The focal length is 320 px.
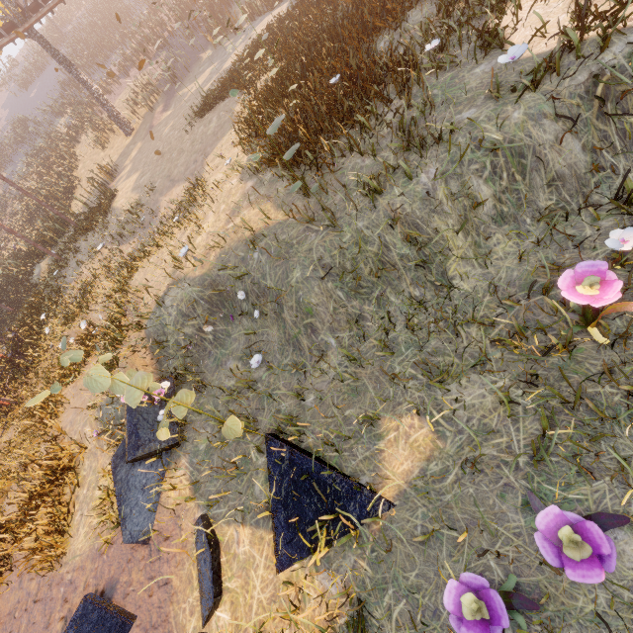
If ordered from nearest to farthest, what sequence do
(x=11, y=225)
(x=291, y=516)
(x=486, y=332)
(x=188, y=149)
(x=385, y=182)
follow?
1. (x=486, y=332)
2. (x=291, y=516)
3. (x=385, y=182)
4. (x=188, y=149)
5. (x=11, y=225)

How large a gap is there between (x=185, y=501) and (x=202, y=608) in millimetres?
1152

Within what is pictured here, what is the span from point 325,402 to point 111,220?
46.0 ft

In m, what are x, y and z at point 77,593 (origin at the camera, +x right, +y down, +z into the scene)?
(-3.62, 4.21, 4.80)

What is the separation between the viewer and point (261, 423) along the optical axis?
445 cm

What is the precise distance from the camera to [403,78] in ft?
15.4

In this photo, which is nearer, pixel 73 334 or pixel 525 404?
pixel 525 404

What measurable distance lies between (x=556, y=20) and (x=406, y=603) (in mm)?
6135

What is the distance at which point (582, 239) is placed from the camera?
3.31m

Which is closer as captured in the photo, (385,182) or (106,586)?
(385,182)

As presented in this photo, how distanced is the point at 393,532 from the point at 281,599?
119 centimetres

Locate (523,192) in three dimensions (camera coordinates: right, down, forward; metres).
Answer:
(2.25, -1.35, 3.43)

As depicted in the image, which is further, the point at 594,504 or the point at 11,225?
the point at 11,225

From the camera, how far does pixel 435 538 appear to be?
2.73 meters

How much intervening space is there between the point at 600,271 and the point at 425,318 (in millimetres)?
1735

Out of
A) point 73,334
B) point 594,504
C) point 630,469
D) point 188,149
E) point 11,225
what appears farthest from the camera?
point 11,225

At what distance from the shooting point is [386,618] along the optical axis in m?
2.65

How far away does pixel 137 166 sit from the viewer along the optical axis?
1622cm

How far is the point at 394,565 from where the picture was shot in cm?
280

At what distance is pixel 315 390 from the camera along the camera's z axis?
425 centimetres

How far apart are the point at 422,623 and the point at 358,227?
3676 millimetres

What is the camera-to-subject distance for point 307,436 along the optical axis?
384cm

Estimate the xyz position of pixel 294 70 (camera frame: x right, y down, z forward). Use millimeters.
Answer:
(-518, -5721, 7367)
